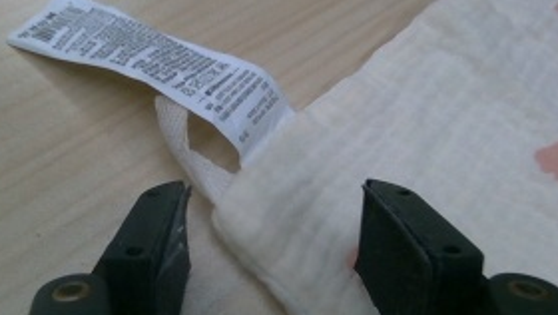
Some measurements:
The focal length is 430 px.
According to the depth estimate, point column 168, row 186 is 9.3 cm from the camera.
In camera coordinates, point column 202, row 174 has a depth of 12.1 cm.
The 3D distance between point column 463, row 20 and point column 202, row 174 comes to 12.9 cm.
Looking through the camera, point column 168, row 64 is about 13.3 cm away.
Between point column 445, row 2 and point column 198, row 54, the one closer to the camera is point column 198, row 54.
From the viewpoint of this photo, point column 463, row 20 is 18.5 cm away.
